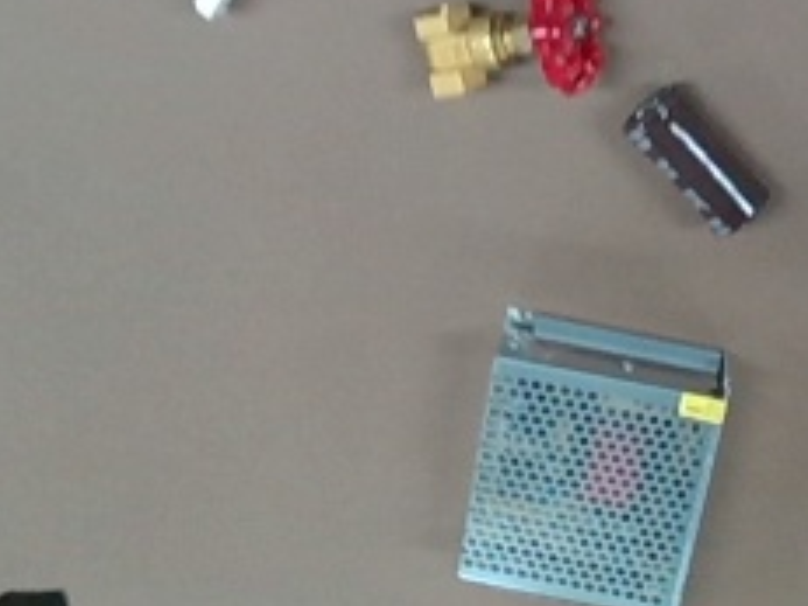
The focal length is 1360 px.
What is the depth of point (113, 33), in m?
0.583
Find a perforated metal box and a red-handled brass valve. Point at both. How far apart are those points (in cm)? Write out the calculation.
Perforated metal box: at (603, 422), depth ≈ 57.4 cm
Red-handled brass valve: at (470, 40), depth ≈ 54.6 cm
Difference across the image ≈ 16.8 cm
Depth difference = 57.4 - 54.6 = 2.8 cm
Total distance = √(difference across the image² + depth difference²) = √(16.8² + 2.8²) = 17.0 cm
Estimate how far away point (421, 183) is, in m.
0.590
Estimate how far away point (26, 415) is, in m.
0.638
